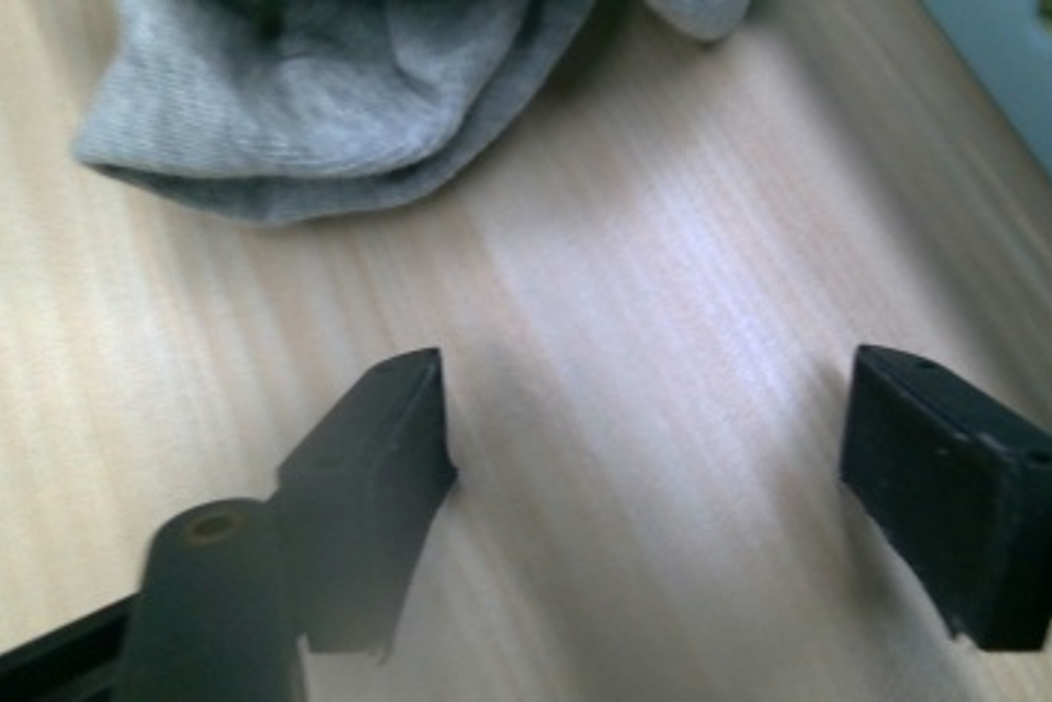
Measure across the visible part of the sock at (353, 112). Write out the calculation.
Real size ≈ 6.2 cm
Opposite edges: (92, 112), (518, 112)
Apparent size = 518 − 92 = 426 px
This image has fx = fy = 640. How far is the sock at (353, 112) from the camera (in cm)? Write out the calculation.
Distance from the camera = focal length × real size / apparent size = 640 × 6.2 / 426 = 9.3 cm
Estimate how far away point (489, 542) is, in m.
0.10
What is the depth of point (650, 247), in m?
0.11
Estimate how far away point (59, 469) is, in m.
0.11
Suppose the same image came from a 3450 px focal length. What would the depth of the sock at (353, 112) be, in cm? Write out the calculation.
Distance from the camera = focal length × real size / apparent size = 3450 × 6.2 / 426 = 50.2 cm
